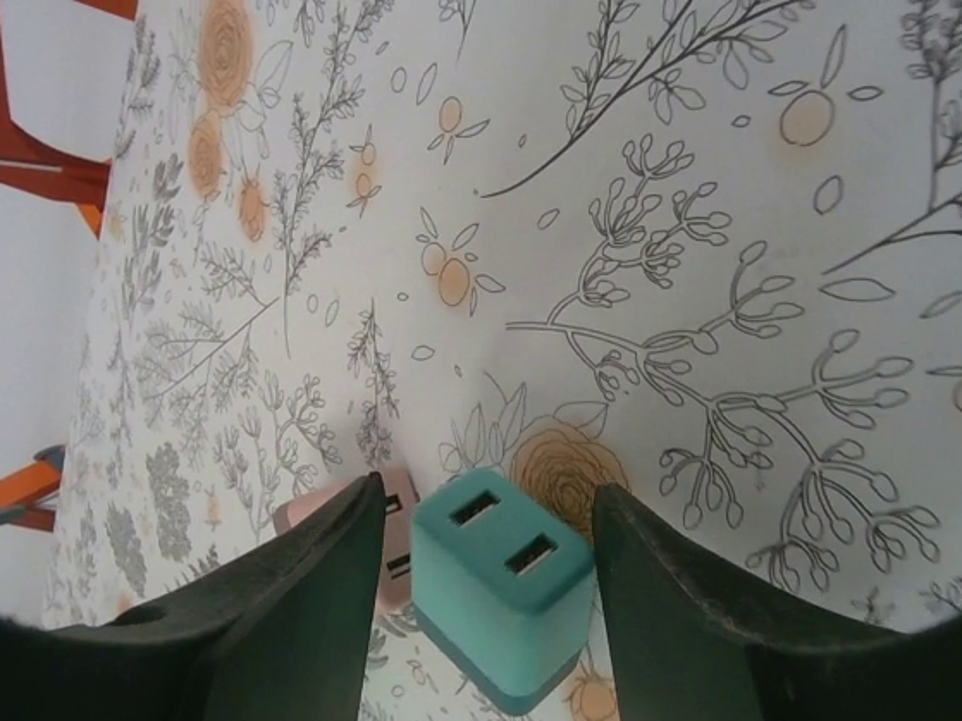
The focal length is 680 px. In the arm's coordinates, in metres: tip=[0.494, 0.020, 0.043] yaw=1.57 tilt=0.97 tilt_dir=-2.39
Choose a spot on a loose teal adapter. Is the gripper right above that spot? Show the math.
Loose teal adapter: pixel (501, 585)
Where the gripper would land: (506, 490)
Offset right in the picture ≈ 0.014 m
Offset up in the picture ≈ -0.013 m
Picture right, in the arm's axes = (cos(yaw), sin(yaw)) = (cos(1.57), sin(1.57)) = (0.001, 1.000)
Picture up, in the arm's axes = (-sin(yaw), cos(yaw)) = (-1.000, 0.001)
Move = offset right * picture right + offset up * picture up = 0.014 * (0.001, 1.000) + (-0.013) * (-1.000, 0.001) = (0.013, 0.014) m
New position = tip + move = (0.494, 0.020) + (0.013, 0.014) = (0.507, 0.034) m
Length of the move = sqrt(0.013^2 + 0.014^2) = 0.019 m
Lined up (within 0.02 m)? 0.019 < 0.02, so yes
